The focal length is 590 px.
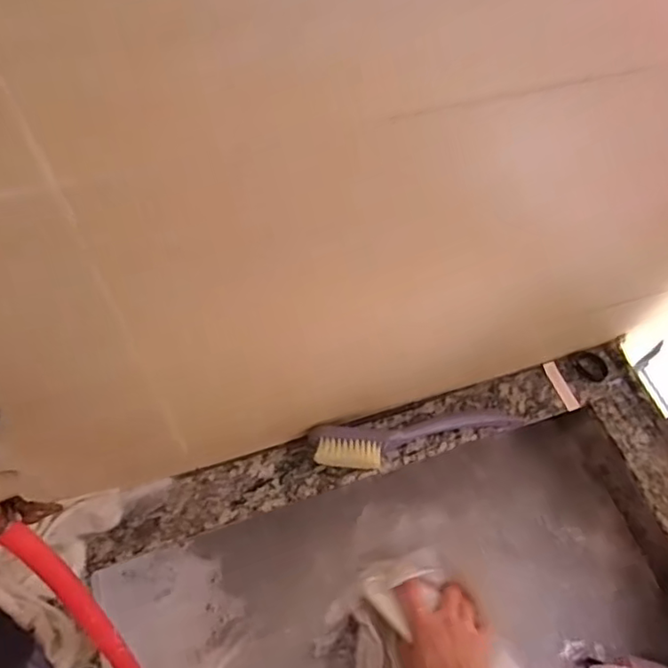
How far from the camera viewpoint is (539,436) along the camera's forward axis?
763mm

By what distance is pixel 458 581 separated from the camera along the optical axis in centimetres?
67.3

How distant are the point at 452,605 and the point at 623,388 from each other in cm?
30.7

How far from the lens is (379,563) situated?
2.204 feet

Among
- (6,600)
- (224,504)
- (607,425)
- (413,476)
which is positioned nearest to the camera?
(6,600)

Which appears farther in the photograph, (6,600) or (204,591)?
(204,591)

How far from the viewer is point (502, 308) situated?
2.301 feet

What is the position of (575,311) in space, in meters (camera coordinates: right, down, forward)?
(0.271, -0.025, 0.668)

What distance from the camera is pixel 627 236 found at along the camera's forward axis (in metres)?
0.620

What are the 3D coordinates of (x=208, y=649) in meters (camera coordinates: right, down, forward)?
(-0.131, 0.330, 0.621)

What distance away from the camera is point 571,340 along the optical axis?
26.55 inches

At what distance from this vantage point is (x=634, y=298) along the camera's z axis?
0.625m

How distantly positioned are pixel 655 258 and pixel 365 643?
512 mm

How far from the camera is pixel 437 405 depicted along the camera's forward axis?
65.1 cm

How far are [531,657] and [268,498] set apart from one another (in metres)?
0.343

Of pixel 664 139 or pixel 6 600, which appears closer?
pixel 6 600

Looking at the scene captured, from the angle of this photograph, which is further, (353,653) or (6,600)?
(353,653)

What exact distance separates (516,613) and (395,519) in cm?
16.9

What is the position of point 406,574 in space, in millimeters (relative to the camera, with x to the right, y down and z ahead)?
(81, 270, 667)

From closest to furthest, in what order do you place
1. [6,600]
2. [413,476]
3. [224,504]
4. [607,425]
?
[6,600], [224,504], [607,425], [413,476]

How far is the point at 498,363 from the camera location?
697 mm

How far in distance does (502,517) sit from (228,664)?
0.349m

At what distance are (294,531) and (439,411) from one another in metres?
0.226
